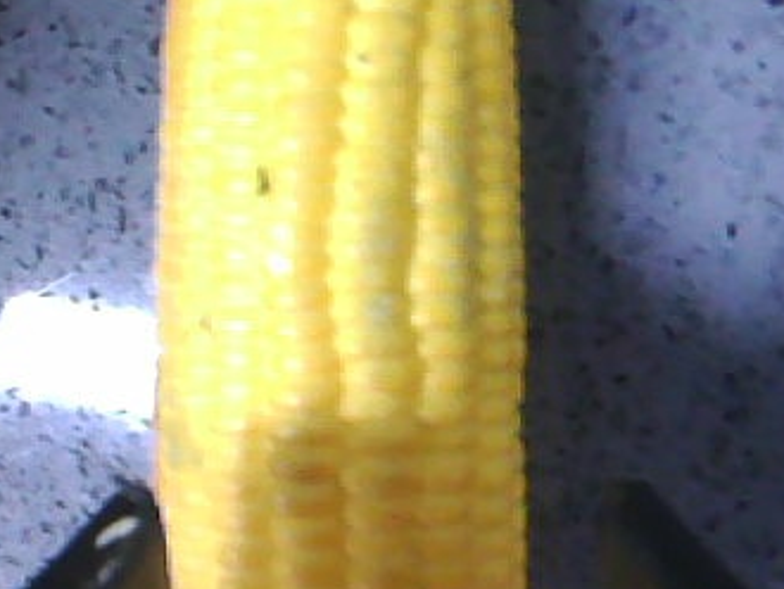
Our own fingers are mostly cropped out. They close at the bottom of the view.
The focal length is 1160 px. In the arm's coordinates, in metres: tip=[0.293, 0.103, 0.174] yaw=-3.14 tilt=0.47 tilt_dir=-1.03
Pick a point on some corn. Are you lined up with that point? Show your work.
Corn: at (338, 252)
Where the gripper would land: (413, 546)
Gap right in the image ≈ -0.007 m
Gap up in the image ≈ 0.033 m
Image right, in the arm's axes = (cos(yaw), sin(yaw)) = (cos(-3.14), sin(-3.14)) = (-1.000, -0.002)
Image up, in the arm's axes = (-sin(yaw), cos(yaw)) = (0.002, -1.000)
Move = gap right × image right + gap up × image up = -0.007 × (-1.000, -0.002) + 0.033 × (0.002, -1.000) = (0.007, -0.033) m
Target = tip + move = (0.293, 0.103) + (0.007, -0.033) = (0.300, 0.070) m
Distance to move = √(0.007² + (-0.033)²) = 0.034 m
Lined up (within 0.02 m)? 0.034 ≥ 0.02, so no
